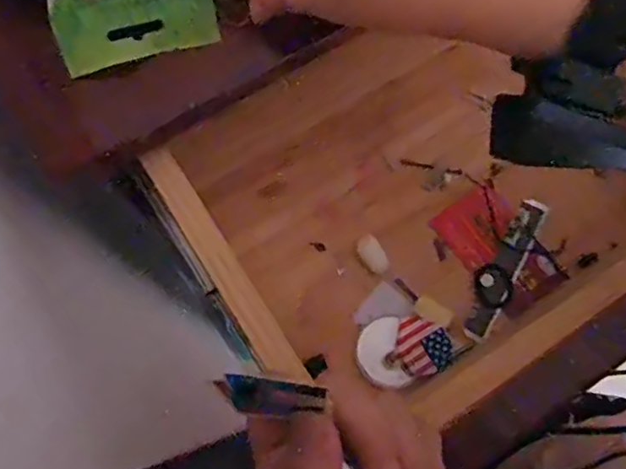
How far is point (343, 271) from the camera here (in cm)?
38.9

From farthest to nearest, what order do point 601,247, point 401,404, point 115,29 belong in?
point 601,247 → point 401,404 → point 115,29

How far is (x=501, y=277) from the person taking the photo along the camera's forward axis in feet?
1.273

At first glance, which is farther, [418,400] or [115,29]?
[418,400]

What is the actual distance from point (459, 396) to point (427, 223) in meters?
0.119

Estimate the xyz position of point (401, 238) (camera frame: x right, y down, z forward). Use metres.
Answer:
(0.062, 0.003, 0.393)

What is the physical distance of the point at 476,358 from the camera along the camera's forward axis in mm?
368

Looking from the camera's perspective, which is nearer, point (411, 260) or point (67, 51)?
point (67, 51)

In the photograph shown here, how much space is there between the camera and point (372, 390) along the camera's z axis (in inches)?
13.90

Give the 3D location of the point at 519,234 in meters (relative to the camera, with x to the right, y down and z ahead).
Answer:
(0.148, 0.000, 0.396)

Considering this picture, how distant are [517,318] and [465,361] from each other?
50 mm

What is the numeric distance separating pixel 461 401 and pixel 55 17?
1.045 feet

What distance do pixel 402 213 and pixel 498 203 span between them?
72mm

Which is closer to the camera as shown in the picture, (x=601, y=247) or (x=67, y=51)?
(x=67, y=51)

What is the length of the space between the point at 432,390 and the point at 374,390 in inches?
1.44

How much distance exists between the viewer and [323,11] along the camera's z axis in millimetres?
287

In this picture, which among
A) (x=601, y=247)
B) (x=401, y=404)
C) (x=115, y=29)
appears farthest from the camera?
(x=601, y=247)

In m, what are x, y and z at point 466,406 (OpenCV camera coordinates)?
(0.097, 0.108, 0.352)

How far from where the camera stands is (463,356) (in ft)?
1.204

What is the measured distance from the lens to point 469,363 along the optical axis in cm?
36.6

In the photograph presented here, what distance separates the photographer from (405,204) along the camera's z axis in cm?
40.0

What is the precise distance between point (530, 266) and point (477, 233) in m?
0.043

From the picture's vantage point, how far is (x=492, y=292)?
0.385 m
